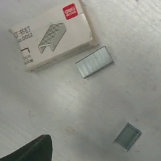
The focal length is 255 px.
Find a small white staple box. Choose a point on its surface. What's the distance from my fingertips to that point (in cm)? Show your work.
Where the fingertips would meet: at (107, 141), depth ≈ 14.9 cm
Small white staple box: at (52, 33), depth ≈ 16.3 cm
Forward = object depth - fingertip depth = 16.3 - 14.9 = 1.4 cm
Right of the fingertips ≈ -3.6 cm
Down from the fingertips ≈ -6.8 cm
Total distance = sqrt(forward^2 + right^2 + down^2) = sqrt(1.4^2 + (-3.6)^2 + (-6.8)^2) = 7.8 cm
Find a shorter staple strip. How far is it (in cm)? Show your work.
Position in the image: (127, 136)
Edge pixels: (121, 146), (135, 127)
Apparent span = sqrt((135 - 121)^2 + (146 - 127)^2) = 24 px
Actual span ≈ 1.8 cm
Distance = focal length * actual span / apparent span = 255 * 1.8 / 24 = 19.1 cm
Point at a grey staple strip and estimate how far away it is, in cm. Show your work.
Position in the image: (95, 62)
Edge pixels: (78, 71), (109, 53)
Apparent span = sqrt((109 - 78)^2 + (71 - 53)^2) = 36 px
Actual span ≈ 2.5 cm
Distance = focal length * actual span / apparent span = 255 * 2.5 / 36 = 17.7 cm
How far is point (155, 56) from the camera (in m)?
0.176
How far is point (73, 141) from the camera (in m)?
0.198
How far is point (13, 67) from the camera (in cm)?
18.9
